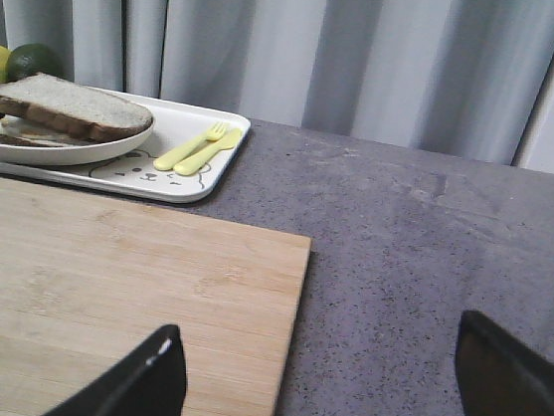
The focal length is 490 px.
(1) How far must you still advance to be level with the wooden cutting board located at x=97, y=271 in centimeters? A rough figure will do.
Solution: 22cm.
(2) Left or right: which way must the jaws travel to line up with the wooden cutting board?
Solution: Left.
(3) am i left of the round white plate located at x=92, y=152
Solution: No.
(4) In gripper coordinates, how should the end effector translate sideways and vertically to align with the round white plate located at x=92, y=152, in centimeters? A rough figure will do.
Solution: 23cm to the left / 4cm down.
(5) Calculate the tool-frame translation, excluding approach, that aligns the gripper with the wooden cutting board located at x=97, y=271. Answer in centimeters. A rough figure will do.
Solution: 16cm to the left / 9cm down.
